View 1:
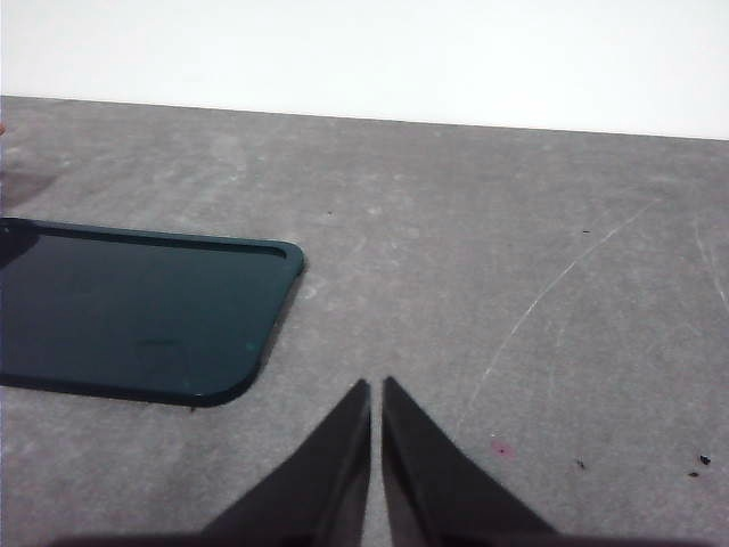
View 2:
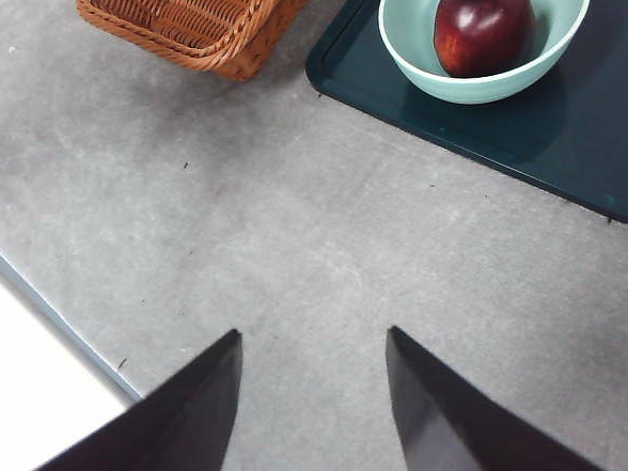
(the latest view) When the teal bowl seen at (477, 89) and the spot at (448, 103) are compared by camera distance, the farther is the spot at (448, 103).
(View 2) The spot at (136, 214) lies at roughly 38.7 centimeters from the camera.
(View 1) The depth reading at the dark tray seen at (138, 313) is 32.8 centimeters.
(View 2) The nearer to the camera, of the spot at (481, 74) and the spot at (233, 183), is the spot at (481, 74).
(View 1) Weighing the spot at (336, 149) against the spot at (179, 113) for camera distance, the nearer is the spot at (336, 149).
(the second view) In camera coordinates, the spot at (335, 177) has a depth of 34.3 centimeters.
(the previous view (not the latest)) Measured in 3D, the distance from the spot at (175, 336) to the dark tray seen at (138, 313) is 3.7 centimeters.
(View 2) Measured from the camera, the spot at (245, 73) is 38.5 centimeters away.
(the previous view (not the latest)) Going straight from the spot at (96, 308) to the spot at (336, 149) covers 34.3 centimeters.
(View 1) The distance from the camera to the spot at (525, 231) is 44.6 centimeters.
